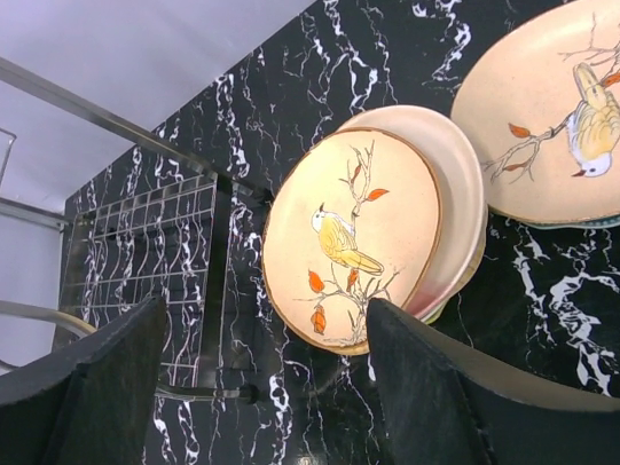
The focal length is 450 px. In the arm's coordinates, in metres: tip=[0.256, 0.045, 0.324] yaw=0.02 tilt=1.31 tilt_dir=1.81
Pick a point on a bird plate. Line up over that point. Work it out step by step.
Bird plate: at (351, 234)
Going straight down, the gripper lands at: (508, 372)
Gap right in the image: about -0.090 m
Gap up in the image: about 0.122 m
Image right, in the arm's axes = (cos(yaw), sin(yaw)) = (cos(0.02), sin(0.02)) = (1.000, 0.020)
Image up, in the arm's axes = (-sin(yaw), cos(yaw)) = (-0.020, 1.000)
Move = gap right * image right + gap up * image up = -0.090 * (1.000, 0.020) + 0.122 * (-0.020, 1.000) = (-0.092, 0.120) m
Target = tip + move = (0.256, 0.045) + (-0.092, 0.120) = (0.164, 0.165) m
Length of the move = sqrt((-0.092)^2 + 0.120^2) = 0.151 m
Lined up already (within 0.02 m)? 0.151 >= 0.02, so no
